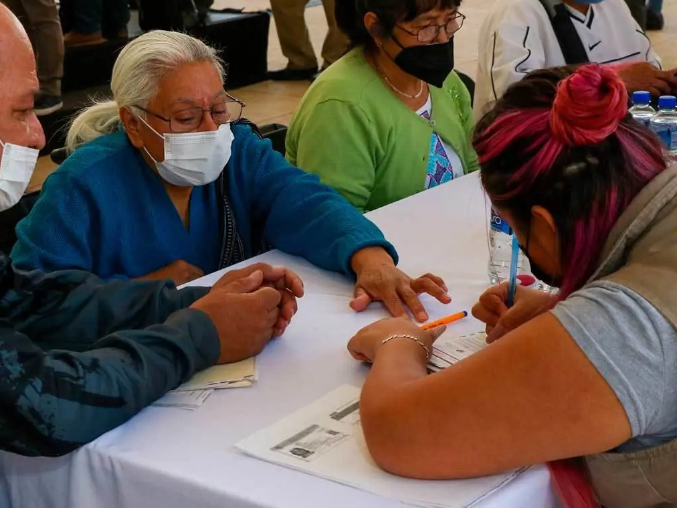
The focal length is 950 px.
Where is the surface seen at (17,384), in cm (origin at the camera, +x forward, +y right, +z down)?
(118, -40, 16)

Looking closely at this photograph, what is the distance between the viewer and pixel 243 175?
2109mm

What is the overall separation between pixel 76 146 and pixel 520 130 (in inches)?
49.3

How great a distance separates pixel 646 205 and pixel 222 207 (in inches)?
44.8

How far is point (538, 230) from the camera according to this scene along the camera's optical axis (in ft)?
3.94

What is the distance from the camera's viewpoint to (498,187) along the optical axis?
3.96ft

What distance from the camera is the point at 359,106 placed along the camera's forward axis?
2385 mm

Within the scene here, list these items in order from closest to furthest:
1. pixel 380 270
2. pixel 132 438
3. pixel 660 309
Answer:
pixel 660 309 → pixel 132 438 → pixel 380 270

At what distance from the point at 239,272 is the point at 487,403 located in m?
0.67

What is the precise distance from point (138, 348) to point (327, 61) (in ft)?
17.5

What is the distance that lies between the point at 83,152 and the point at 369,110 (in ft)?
2.50

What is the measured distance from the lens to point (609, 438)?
42.0 inches

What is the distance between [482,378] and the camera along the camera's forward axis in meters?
1.08

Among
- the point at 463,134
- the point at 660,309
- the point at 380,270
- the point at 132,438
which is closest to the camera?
the point at 660,309

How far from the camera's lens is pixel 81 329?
156cm

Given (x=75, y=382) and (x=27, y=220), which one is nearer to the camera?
(x=75, y=382)

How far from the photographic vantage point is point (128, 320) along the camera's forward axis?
5.16ft

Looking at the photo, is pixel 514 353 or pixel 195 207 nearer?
pixel 514 353

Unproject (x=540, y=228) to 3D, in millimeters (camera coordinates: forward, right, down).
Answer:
(1196, 252, -32)

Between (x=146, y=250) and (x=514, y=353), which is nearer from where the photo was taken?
(x=514, y=353)

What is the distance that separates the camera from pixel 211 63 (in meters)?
1.99

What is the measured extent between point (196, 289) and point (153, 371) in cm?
34

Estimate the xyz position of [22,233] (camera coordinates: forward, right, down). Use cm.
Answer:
(186, -62, -4)
